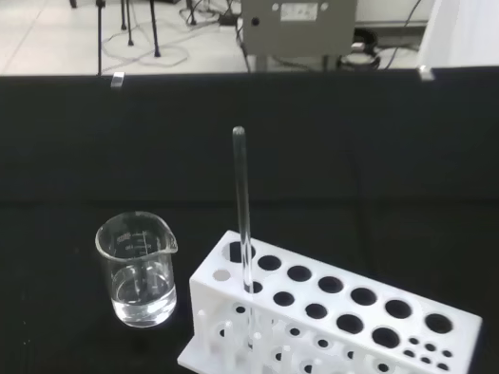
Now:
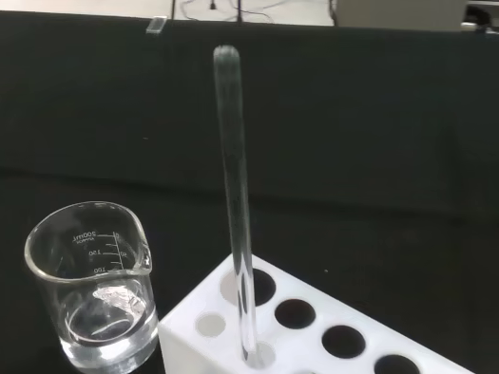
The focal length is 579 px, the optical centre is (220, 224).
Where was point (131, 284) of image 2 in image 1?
[162, 261]
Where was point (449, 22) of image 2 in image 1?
[340, 47]
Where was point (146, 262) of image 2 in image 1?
[173, 245]
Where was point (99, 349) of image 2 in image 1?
[142, 307]
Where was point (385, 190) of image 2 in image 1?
[309, 189]
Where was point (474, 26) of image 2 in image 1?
[362, 46]
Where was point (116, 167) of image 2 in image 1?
[115, 192]
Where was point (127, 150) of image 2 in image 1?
[120, 179]
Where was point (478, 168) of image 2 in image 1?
[368, 168]
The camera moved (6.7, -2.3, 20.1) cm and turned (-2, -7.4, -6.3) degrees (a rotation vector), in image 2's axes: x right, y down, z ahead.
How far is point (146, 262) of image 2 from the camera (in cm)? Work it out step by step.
Same point in image 1: (173, 245)
Lens distortion: small
With the camera's turn undone = (173, 245) rotated by (2, 7.4, 6.3) degrees = (247, 224)
Parallax in x = 247 - 146 = 101 px
Pixels from centre = 247 - 220 = 27 px
Depth = (focal length * move right - pixels from centre * move ahead) / parallax = (579 * 6.7 - 27 * 20.1) / 101 = (3879.3 - 542.7) / 101 = 3336.6 / 101 = 33.0 cm
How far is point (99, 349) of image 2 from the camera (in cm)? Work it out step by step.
Same point in image 1: (142, 307)
Lens distortion: small
With the camera's turn undone = (142, 307) rotated by (2, 7.4, 6.3) degrees = (210, 281)
Parallax in x = 210 - 99 = 111 px
Pixels from centre = 210 - 220 = -10 px
Depth = (focal length * move right - pixels from centre * move ahead) / parallax = (579 * 6.7 - (-10) * 20.1) / 111 = (3879.3 - (-201)) / 111 = 4080.3 / 111 = 36.8 cm
